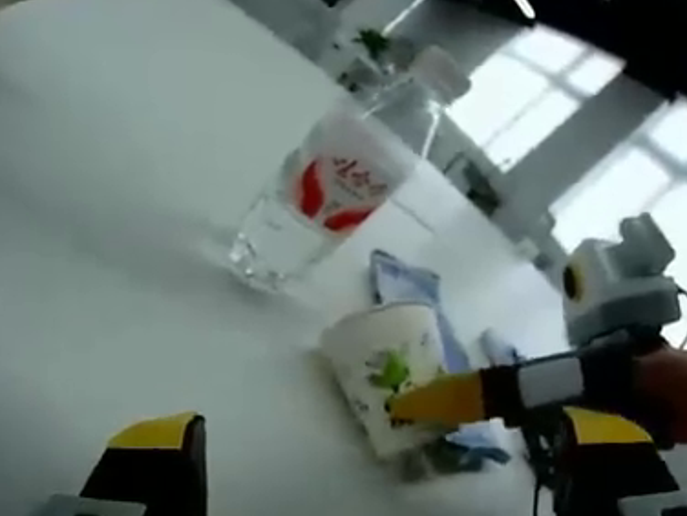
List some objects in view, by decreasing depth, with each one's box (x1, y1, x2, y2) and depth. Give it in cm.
- green potted plant: [354, 27, 391, 66], 331.8 cm
- white paper cup: [322, 302, 446, 459], 21.1 cm
- clear plastic water bottle: [228, 49, 470, 291], 18.8 cm

